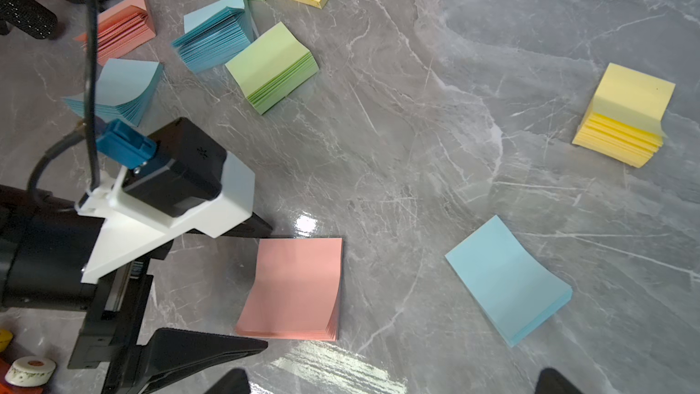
Question: Would moving the thin pink paper page at pixel (293,296) a bit to the right, as the camera sees it, bring it sideways closer to the blue page at pixel (519,292)?
Answer: Yes

Question: If the thin pink paper page at pixel (293,296) stays put and the blue page at pixel (519,292) is nudged sideways toward it, is the blue page at pixel (519,292) nudged right or left?
Answer: Left

